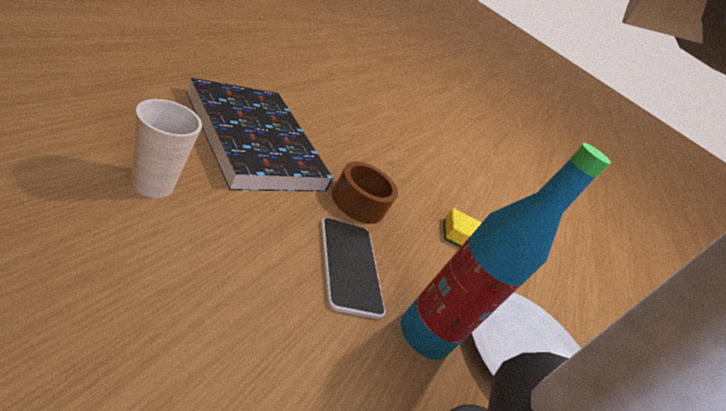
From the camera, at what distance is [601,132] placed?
221.8cm

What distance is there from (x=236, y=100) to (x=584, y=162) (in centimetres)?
53.7

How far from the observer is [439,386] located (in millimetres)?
514

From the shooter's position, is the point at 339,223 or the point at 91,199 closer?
the point at 91,199

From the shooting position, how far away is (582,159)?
402 millimetres

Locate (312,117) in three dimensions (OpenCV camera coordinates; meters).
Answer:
(-0.099, -0.174, 0.867)

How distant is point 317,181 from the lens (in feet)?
2.211

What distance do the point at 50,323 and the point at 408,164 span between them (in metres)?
0.676

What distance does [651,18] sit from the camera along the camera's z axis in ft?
0.698

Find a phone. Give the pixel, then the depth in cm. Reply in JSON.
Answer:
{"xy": [350, 270], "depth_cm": 57.8}

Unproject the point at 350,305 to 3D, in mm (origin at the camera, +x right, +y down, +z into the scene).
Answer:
(-15, 121, 532)

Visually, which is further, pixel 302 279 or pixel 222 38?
pixel 222 38

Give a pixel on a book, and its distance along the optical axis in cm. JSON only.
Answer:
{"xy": [256, 139], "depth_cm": 66.3}

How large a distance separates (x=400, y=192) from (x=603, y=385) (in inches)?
20.96

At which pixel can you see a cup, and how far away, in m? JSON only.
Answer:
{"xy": [161, 147], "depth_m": 0.471}

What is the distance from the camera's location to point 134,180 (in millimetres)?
510

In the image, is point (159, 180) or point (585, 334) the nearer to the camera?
point (159, 180)

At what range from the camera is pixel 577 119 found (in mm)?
2172

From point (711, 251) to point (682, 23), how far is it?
0.496ft

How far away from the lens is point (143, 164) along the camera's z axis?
1.604 ft
